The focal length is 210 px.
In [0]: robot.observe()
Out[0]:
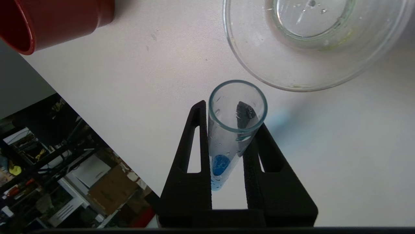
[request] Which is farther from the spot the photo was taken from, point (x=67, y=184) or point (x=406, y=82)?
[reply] Point (x=67, y=184)
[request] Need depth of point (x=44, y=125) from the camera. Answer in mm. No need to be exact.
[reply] ~1488 millimeters
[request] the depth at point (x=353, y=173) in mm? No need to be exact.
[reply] ~186 millimeters
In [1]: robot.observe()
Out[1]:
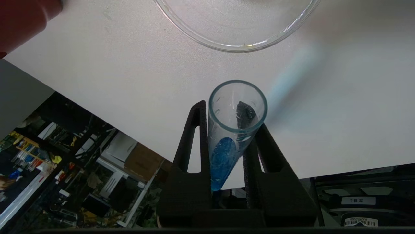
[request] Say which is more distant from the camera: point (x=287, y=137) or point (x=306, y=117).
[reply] Point (x=287, y=137)
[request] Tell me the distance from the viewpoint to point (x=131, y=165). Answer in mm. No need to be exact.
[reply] ~2345 millimeters
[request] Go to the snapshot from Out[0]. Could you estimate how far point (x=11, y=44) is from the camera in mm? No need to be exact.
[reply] ~193 millimeters
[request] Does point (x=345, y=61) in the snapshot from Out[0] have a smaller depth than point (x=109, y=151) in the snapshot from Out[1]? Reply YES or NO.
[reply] YES
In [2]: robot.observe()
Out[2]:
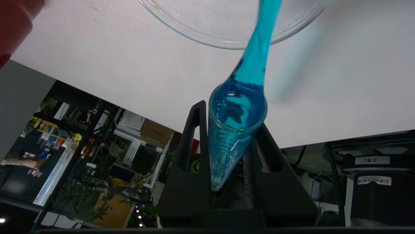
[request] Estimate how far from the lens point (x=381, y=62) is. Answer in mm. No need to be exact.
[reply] ~134 millimeters
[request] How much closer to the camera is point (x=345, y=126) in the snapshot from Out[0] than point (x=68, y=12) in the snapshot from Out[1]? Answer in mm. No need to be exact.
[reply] 56 millimeters
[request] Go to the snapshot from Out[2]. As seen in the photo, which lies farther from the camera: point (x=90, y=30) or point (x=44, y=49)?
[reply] Point (x=44, y=49)
